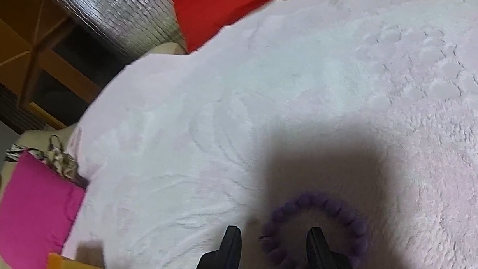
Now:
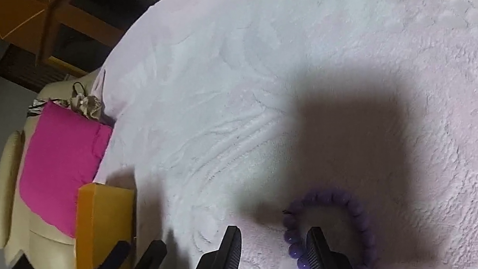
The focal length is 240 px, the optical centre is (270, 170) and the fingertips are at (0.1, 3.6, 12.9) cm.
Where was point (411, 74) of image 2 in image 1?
[400, 163]
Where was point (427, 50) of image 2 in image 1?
[418, 131]
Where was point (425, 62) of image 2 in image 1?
[416, 145]
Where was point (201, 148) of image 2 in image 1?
[168, 241]
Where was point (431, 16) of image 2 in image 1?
[420, 87]
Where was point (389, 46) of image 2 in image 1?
[375, 128]
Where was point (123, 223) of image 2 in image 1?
out of view
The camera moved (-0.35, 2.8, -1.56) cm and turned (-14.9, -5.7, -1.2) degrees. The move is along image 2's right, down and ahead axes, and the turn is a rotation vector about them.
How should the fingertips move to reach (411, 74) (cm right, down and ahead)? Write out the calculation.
In image 1: (400, 163)
Lens distortion: too large to triangulate
Estimated depth ≈ 12.4 cm
Right of the camera ≈ 8.9 cm
Down from the camera ≈ -6.0 cm
Offset = (right, down, depth) - fingertips = (8.9, -6.0, 12.4) - (0.1, 3.6, 12.9) = (8.8, -9.6, -0.5) cm
Would closing now pinch that exact spot? no
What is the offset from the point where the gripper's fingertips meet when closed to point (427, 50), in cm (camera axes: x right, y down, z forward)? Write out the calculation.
In image 1: (418, 131)
Lens distortion: too large to triangulate
Estimated depth ≈ 11.9 cm
Right of the camera ≈ 10.4 cm
Down from the camera ≈ -7.9 cm
Offset = (right, down, depth) - fingertips = (10.4, -7.9, 11.9) - (0.1, 3.6, 12.9) = (10.3, -11.5, -1.0) cm
Would closing now pinch that exact spot? no
